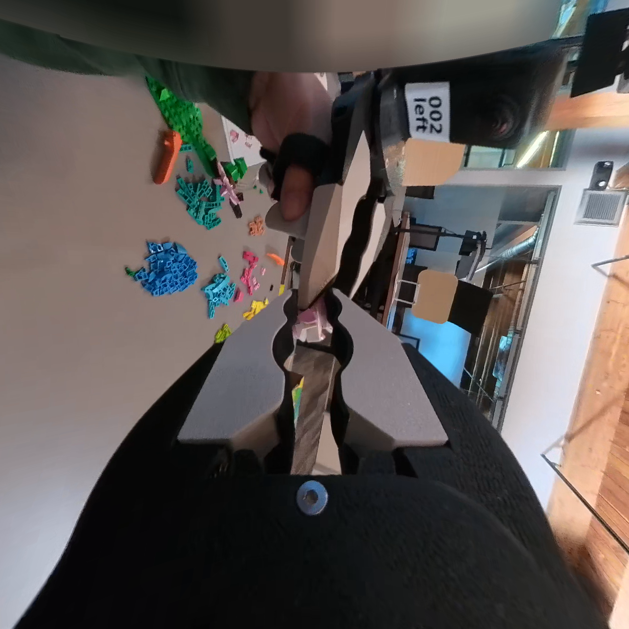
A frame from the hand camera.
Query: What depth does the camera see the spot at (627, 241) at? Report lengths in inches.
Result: approx. 117.6 in
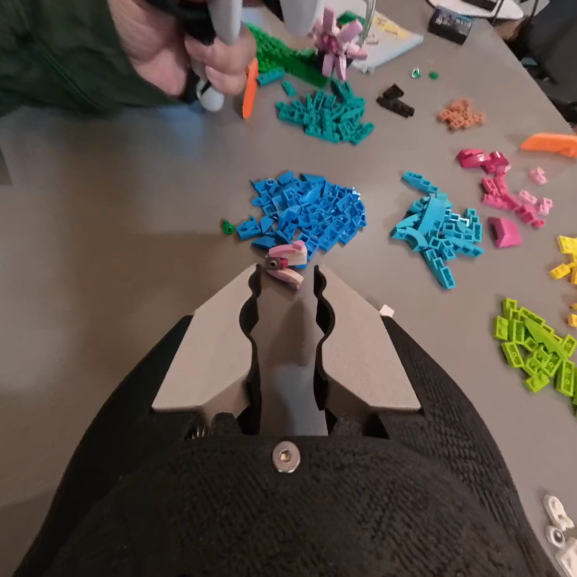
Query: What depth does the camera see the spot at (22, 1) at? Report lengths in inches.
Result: approx. 5.3 in
